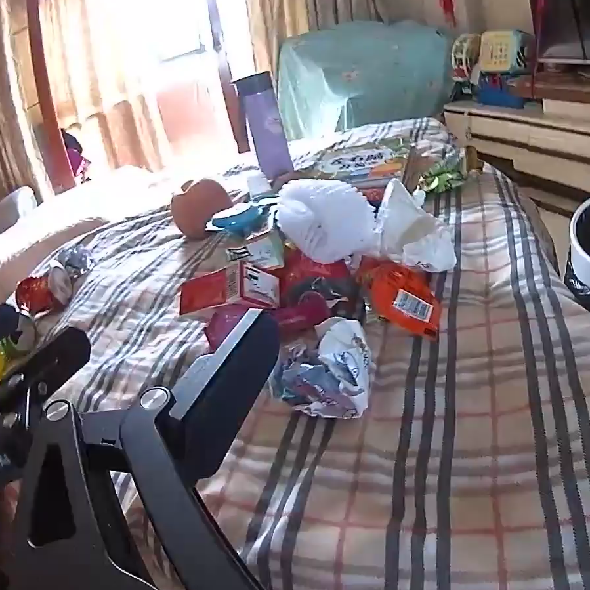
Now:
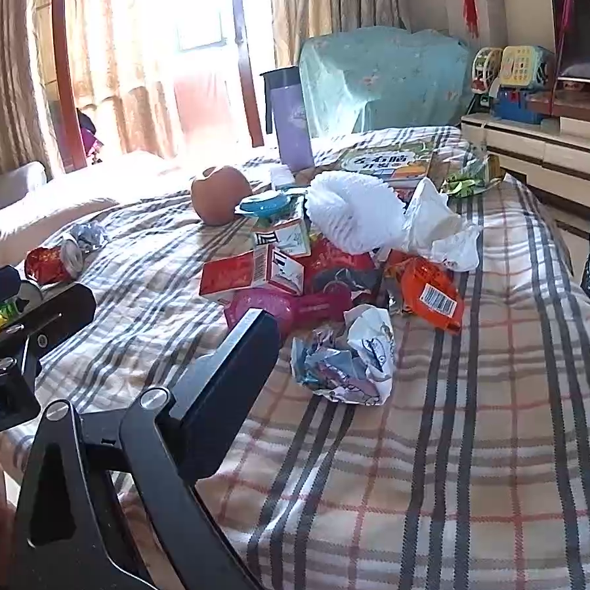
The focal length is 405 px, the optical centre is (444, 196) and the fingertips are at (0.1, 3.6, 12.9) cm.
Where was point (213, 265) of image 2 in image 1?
[191, 284]
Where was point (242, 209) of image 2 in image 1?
[214, 225]
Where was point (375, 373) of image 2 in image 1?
[348, 387]
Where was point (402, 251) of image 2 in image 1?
[374, 257]
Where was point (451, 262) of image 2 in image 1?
[426, 264]
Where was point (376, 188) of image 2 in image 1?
[343, 194]
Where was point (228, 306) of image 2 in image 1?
[207, 324]
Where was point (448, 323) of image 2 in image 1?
[425, 328]
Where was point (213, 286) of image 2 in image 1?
[192, 305]
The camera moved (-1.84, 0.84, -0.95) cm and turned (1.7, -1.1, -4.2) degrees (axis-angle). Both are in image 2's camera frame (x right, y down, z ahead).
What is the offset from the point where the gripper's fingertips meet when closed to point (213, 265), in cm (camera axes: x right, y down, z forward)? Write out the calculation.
In image 1: (191, 284)
Lens distortion: too large to triangulate
Depth by eye ≈ 29.7 cm
Right of the camera ≈ -19.4 cm
Down from the camera ≈ 5.8 cm
From the fingertips = (right, down, depth) − fingertips = (-19.4, 5.8, 29.7) − (0.1, 3.6, 12.9) = (-19.5, 2.2, 16.8) cm
Is that point where the fingertips would close? no
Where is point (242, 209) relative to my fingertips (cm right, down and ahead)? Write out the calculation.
In image 1: (214, 225)
Lens distortion: too large to triangulate
Depth by eye ≈ 31.7 cm
Right of the camera ≈ -17.4 cm
Down from the camera ≈ 1.1 cm
From the fingertips = (right, down, depth) − fingertips = (-17.4, 1.1, 31.7) − (0.1, 3.6, 12.9) = (-17.5, -2.5, 18.8) cm
Is that point where the fingertips would close? no
